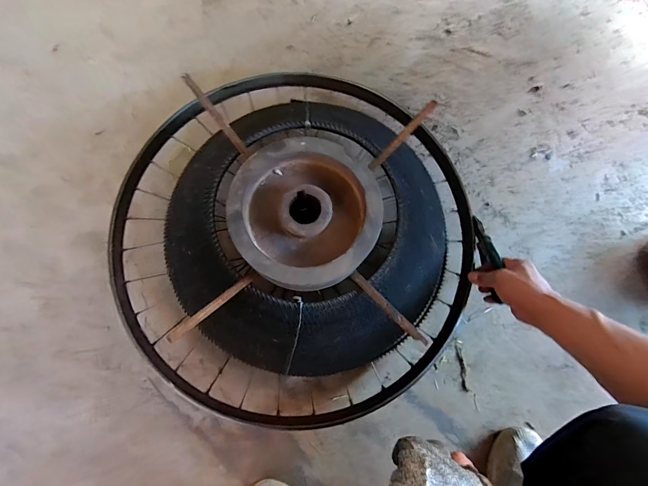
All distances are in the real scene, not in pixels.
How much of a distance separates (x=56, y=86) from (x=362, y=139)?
690 mm

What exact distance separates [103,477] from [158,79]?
0.77 m

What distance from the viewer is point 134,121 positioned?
675 mm

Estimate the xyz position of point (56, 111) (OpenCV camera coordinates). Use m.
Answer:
(-0.569, -0.280, 0.667)

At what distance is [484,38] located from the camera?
0.75 m

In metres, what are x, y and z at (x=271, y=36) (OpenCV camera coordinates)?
(-0.119, -0.465, 0.721)

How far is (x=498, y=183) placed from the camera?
670 mm

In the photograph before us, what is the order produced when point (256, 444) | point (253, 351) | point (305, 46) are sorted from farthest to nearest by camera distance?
point (305, 46) → point (256, 444) → point (253, 351)

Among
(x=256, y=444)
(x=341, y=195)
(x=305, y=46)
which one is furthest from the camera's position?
(x=305, y=46)

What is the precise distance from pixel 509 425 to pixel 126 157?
90.1cm

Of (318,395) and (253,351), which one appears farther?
(318,395)

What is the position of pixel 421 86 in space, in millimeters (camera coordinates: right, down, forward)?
(215, -349, 723)

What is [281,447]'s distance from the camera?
56.1cm

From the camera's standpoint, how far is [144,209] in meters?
0.63

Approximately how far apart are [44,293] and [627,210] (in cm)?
115.2

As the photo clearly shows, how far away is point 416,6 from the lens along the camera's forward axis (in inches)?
29.99

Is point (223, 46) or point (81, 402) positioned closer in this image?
point (81, 402)

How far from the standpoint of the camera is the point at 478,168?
26.72 inches

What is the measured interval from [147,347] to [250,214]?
295 mm

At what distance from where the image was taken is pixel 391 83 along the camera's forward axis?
72.9cm

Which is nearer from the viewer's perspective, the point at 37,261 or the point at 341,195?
the point at 341,195

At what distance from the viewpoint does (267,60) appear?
2.325 ft

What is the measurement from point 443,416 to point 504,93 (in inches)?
26.55
